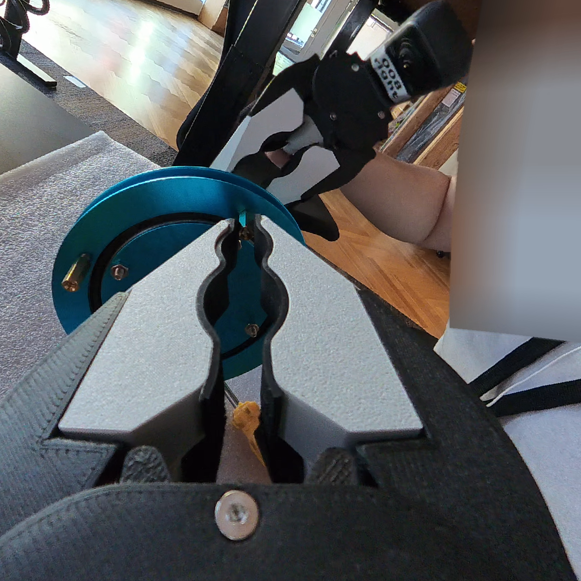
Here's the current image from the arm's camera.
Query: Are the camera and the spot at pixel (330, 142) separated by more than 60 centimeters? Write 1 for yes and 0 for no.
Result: 0
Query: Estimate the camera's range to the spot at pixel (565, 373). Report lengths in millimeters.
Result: It's roughly 281 millimeters from the lens.
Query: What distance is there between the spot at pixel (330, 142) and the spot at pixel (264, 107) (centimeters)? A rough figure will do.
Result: approx 6 centimeters
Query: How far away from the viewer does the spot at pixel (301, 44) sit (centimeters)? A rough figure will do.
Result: Roughly 423 centimeters from the viewpoint.
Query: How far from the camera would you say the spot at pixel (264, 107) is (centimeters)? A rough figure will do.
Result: Close to 25 centimeters.
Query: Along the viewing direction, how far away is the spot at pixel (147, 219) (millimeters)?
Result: Its depth is about 147 millimeters.
